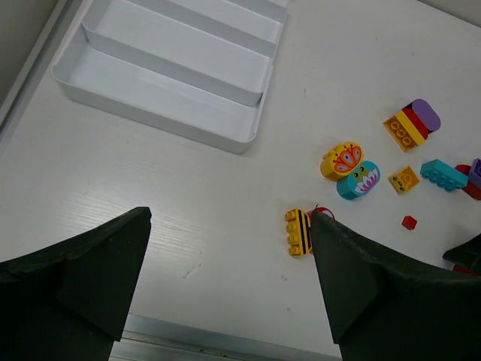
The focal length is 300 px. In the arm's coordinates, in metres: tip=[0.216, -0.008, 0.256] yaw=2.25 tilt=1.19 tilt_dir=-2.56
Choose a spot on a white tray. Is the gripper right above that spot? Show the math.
White tray: pixel (169, 39)
Where the gripper would land: (190, 249)
Error right in the picture ≈ -0.050 m
Error up in the picture ≈ 0.313 m
Picture right, in the arm's axes = (cos(yaw), sin(yaw)) = (cos(2.25), sin(2.25)) = (-0.628, 0.778)
Picture up, in the arm's axes = (-sin(yaw), cos(yaw)) = (-0.778, -0.628)
Move = error right × picture right + error up × picture up = -0.050 × (-0.628, 0.778) + 0.313 × (-0.778, -0.628) = (-0.212, -0.235) m
New position = tip + move = (0.216, -0.008) + (-0.212, -0.235) = (0.004, -0.243) m
Length of the move = √((-0.212)² + (-0.235)²) = 0.316 m
Lined up (within 0.02 m)? 0.316 ≥ 0.02, so no
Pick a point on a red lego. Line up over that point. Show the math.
Red lego: pixel (409, 222)
Where the gripper would land: (190, 249)
Error right in the picture ≈ 0.334 m
Error up in the picture ≈ 0.049 m
Picture right, in the arm's axes = (cos(yaw), sin(yaw)) = (cos(2.25), sin(2.25)) = (-0.628, 0.778)
Picture up, in the arm's axes = (-sin(yaw), cos(yaw)) = (-0.778, -0.628)
Move = error right × picture right + error up × picture up = 0.334 × (-0.628, 0.778) + 0.049 × (-0.778, -0.628) = (-0.248, 0.229) m
New position = tip + move = (0.216, -0.008) + (-0.248, 0.229) = (-0.032, 0.221) m
Length of the move = √((-0.248)² + 0.229²) = 0.338 m
Already lined up (within 0.02 m)? 0.338 ≥ 0.02, so no
